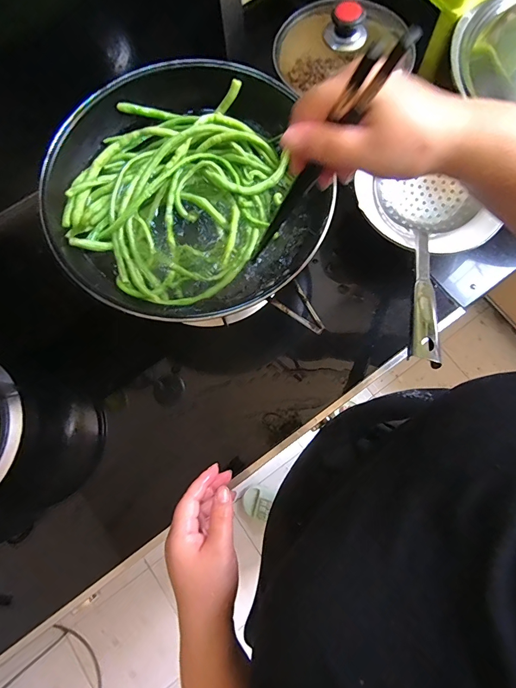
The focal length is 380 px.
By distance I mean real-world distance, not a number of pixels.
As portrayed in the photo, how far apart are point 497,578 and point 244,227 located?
1.281ft

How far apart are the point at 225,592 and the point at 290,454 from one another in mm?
938

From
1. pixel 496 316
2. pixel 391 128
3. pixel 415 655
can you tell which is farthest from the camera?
pixel 496 316

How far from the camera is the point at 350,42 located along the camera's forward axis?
1.636 feet

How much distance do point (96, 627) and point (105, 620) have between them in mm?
28

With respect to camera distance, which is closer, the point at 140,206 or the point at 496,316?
the point at 140,206

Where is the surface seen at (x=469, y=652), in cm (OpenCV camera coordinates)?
(8.9, 13.0, 15.4)

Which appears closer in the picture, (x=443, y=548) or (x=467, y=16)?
(x=443, y=548)

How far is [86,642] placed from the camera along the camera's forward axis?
3.746ft

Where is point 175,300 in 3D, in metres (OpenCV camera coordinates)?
(-0.091, -0.048, 0.421)

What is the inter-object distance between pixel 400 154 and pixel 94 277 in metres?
0.329

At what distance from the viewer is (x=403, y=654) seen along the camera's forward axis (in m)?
0.168

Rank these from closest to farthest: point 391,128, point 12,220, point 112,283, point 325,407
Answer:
point 391,128 < point 112,283 < point 325,407 < point 12,220

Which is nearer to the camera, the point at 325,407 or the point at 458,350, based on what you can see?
the point at 325,407

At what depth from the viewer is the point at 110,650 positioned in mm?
1143

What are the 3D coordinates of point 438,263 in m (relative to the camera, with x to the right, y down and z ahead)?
(0.256, -0.115, 0.527)

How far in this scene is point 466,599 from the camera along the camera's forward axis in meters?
0.166

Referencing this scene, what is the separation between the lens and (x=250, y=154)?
1.509 feet

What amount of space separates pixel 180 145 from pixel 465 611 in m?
0.495

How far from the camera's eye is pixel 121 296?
1.338ft

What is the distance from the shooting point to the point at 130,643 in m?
1.156

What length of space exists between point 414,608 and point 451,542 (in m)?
0.036

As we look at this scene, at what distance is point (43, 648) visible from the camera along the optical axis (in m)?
1.107
